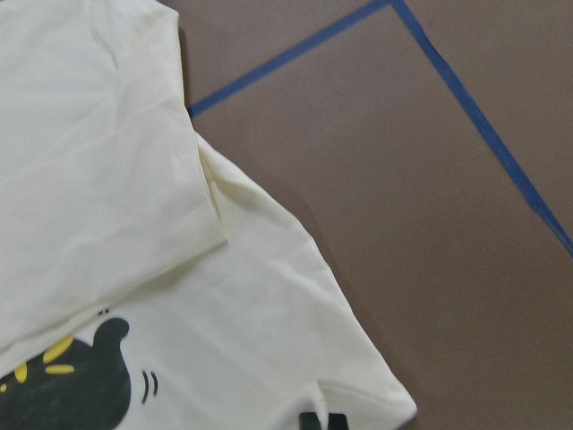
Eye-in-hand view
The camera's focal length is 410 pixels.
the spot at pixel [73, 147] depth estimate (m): 0.340
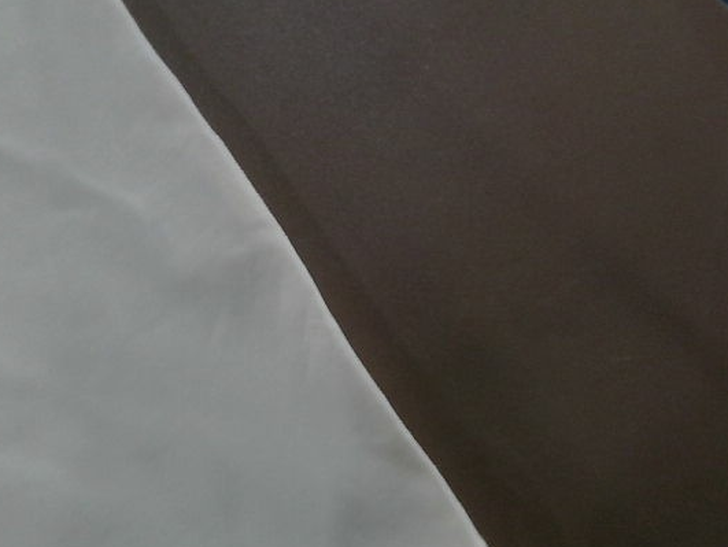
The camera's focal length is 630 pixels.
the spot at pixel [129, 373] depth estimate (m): 0.182
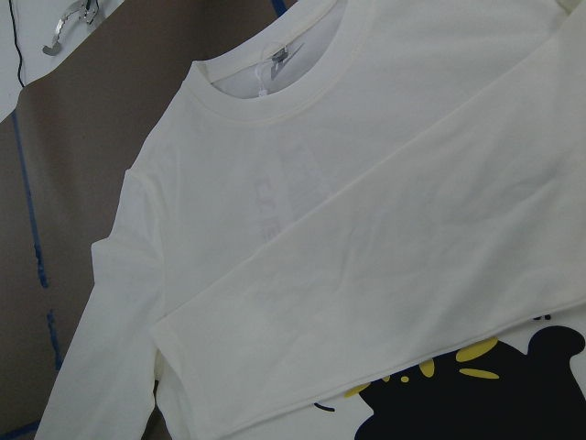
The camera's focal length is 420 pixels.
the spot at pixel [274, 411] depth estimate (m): 0.341
